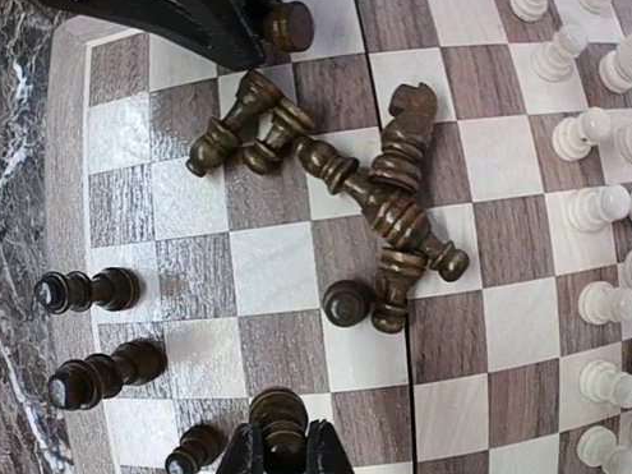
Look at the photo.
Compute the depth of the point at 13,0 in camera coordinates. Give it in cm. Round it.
20 cm

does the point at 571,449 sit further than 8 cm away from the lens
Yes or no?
yes

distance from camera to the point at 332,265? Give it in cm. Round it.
15 cm

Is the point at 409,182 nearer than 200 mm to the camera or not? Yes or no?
yes

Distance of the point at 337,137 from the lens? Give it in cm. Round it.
15 cm

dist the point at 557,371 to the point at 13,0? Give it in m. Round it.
0.35 m

